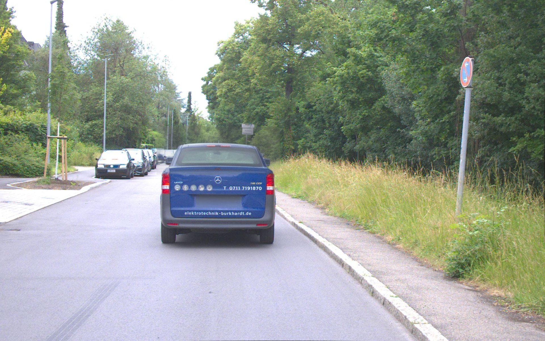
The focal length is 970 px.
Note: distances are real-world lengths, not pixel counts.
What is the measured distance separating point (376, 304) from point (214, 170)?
16.0 feet

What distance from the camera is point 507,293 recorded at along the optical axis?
35.4 feet

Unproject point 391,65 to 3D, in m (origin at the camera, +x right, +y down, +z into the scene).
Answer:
(6.06, -5.09, 48.97)

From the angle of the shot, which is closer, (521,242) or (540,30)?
(521,242)

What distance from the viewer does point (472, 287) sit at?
11.5m

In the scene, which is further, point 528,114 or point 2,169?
point 2,169

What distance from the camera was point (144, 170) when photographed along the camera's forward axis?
173 feet

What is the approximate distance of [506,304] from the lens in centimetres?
1032

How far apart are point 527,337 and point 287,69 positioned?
5876 cm

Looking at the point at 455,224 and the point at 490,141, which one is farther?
the point at 490,141

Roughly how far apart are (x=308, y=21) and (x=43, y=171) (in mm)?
26645

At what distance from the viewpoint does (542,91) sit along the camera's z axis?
26.3 metres

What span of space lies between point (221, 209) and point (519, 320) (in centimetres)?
638

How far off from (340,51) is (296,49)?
407cm

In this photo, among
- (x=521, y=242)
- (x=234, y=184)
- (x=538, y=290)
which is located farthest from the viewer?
(x=234, y=184)

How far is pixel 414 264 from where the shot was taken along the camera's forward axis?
1401 cm

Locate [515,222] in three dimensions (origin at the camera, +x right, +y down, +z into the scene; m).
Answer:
(2.98, 0.67, 11.85)

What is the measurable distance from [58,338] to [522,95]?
20927 mm

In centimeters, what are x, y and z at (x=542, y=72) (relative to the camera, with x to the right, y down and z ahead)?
(738, -255, 2646)

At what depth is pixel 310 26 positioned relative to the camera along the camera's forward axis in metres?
62.9

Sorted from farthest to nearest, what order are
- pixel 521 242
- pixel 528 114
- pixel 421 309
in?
1. pixel 528 114
2. pixel 521 242
3. pixel 421 309

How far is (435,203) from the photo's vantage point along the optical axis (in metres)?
15.4

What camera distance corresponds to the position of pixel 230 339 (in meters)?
8.66
